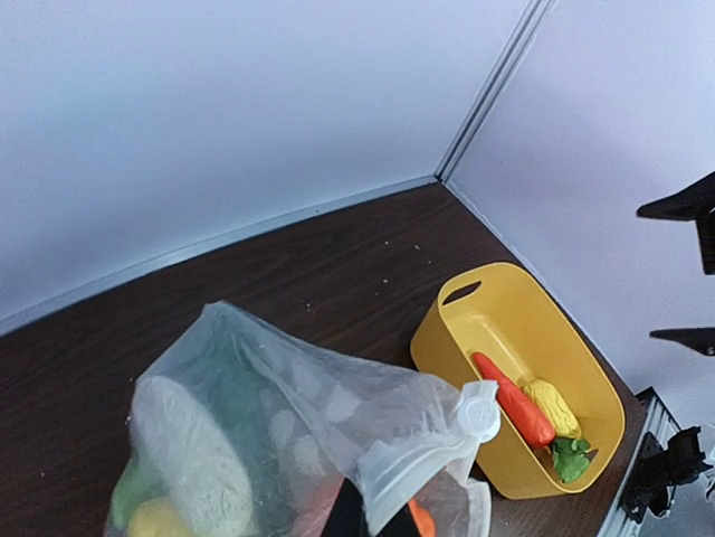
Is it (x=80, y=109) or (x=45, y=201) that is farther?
(x=45, y=201)

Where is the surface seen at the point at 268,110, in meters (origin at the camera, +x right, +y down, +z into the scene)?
(-0.125, -0.216, 0.435)

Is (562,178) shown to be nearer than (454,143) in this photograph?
Yes

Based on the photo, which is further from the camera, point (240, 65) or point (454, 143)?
point (454, 143)

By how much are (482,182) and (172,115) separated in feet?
2.169

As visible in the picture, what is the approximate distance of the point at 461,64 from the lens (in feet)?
1.962

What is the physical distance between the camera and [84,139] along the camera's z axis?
11.48 inches

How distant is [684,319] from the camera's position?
0.558 metres

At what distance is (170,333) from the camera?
1.366 feet

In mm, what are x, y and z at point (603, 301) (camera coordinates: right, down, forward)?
(498, 45, 682)

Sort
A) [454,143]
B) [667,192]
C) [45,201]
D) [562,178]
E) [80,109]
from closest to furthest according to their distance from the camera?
1. [80,109]
2. [45,201]
3. [667,192]
4. [562,178]
5. [454,143]

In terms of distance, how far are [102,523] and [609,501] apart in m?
0.706

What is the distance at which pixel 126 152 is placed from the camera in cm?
34.0

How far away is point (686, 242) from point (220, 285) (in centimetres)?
79.3

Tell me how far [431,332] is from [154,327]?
341 mm

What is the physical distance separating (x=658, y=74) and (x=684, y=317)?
0.460 m

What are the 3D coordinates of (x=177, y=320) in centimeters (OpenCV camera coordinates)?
(-23.9, 5.1, 43.1)

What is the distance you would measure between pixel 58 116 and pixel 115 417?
31.9 cm

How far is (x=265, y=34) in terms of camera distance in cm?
34.7

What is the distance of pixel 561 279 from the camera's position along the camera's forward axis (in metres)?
0.742

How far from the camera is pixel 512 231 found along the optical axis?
793 mm

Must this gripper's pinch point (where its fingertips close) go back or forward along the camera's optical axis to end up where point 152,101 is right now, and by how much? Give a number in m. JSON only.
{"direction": "forward", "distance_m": 0.227}

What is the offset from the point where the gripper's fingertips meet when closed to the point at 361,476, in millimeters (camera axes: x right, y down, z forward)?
(-2, -10, -17)

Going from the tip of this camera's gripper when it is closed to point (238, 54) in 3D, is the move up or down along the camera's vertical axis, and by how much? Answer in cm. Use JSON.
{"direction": "up", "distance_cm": 30.1}

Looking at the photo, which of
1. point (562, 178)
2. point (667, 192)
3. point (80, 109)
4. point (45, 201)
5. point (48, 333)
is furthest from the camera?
point (562, 178)

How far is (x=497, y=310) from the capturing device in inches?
22.83

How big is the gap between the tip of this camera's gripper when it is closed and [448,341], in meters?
0.333
